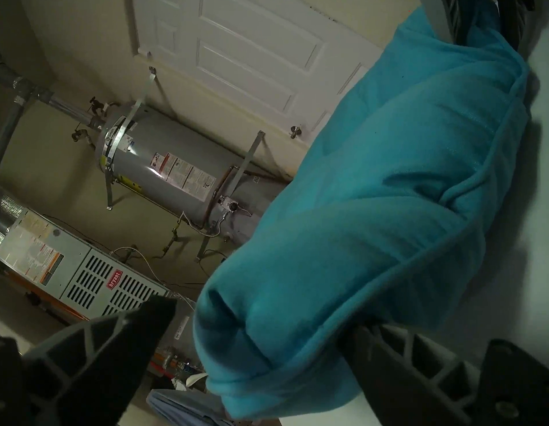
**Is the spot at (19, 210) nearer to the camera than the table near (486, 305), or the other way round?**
the table near (486, 305)

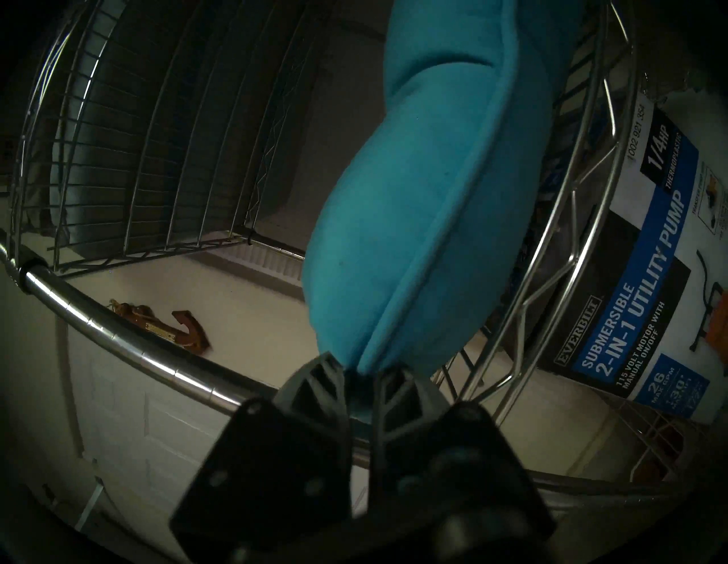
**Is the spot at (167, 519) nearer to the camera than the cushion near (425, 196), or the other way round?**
the cushion near (425, 196)

